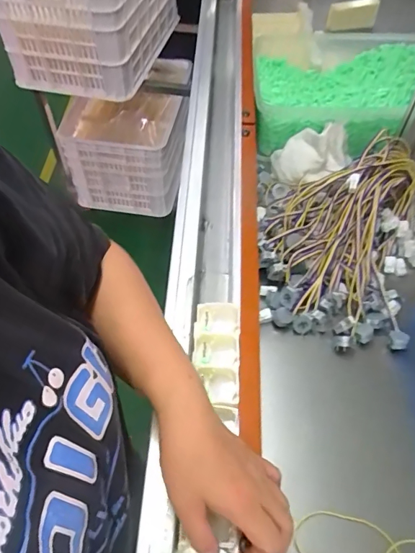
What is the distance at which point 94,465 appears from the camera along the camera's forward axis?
0.267 metres

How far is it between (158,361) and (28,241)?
14.6 centimetres

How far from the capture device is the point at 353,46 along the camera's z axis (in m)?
0.913

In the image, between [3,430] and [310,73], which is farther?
[310,73]

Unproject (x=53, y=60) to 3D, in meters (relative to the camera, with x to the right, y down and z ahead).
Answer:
(-0.409, -0.569, 1.129)

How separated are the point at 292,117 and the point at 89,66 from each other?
671 mm

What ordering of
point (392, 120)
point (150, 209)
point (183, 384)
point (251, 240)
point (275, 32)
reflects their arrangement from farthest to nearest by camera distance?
1. point (150, 209)
2. point (275, 32)
3. point (392, 120)
4. point (251, 240)
5. point (183, 384)

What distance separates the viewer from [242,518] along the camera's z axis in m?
0.296

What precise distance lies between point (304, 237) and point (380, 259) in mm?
124

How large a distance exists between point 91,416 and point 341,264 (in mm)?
457

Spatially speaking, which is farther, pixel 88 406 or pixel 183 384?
pixel 183 384

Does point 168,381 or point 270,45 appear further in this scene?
point 270,45

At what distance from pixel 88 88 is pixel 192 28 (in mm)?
461

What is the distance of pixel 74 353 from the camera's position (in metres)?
0.265

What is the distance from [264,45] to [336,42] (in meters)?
0.207

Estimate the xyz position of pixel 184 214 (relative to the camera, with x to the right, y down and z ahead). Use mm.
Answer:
(-33, -83, 578)

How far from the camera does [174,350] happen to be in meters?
0.348

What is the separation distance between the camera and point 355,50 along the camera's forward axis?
929mm

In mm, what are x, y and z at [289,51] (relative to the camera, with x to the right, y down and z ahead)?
(190, -525, 1026)

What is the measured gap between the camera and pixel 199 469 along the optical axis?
303 millimetres

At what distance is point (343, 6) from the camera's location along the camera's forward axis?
1.043 metres

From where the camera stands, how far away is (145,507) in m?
0.343

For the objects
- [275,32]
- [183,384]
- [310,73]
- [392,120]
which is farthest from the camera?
[275,32]
